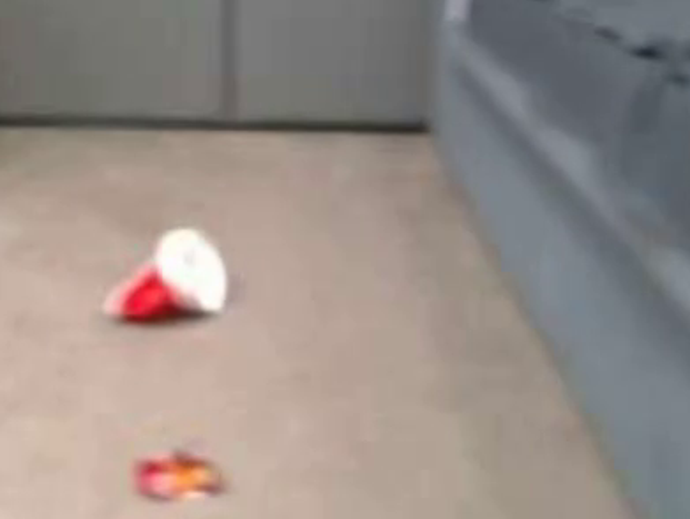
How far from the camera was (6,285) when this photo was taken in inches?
42.05

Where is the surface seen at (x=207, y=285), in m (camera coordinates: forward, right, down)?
(1.053, -0.173, 0.023)

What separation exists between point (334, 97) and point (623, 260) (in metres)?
1.05

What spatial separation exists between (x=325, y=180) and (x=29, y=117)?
0.66 metres

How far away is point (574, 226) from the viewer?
0.84 m

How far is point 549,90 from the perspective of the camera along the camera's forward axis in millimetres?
885

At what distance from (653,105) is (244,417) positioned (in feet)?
1.41

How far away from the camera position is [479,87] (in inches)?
44.90

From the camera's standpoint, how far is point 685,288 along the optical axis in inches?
24.96

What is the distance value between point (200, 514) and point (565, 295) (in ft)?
1.27

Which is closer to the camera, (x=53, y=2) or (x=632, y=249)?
(x=632, y=249)

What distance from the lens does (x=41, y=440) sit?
79.9 centimetres

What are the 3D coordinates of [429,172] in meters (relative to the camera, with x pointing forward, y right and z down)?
(1.560, 0.145, -0.120)

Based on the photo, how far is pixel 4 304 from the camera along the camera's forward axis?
102.1 centimetres

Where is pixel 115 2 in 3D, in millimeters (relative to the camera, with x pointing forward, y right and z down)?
(1628, -455, -379)

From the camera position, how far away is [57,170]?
1457mm

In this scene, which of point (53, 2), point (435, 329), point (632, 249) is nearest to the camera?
point (632, 249)

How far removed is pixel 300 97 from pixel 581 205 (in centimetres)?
98.2

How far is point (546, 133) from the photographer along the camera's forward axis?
2.923 feet

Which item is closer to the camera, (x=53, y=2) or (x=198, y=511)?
(x=198, y=511)

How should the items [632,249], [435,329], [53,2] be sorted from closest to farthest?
[632,249]
[435,329]
[53,2]

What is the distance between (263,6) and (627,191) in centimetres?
107.2

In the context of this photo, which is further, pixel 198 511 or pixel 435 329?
pixel 435 329
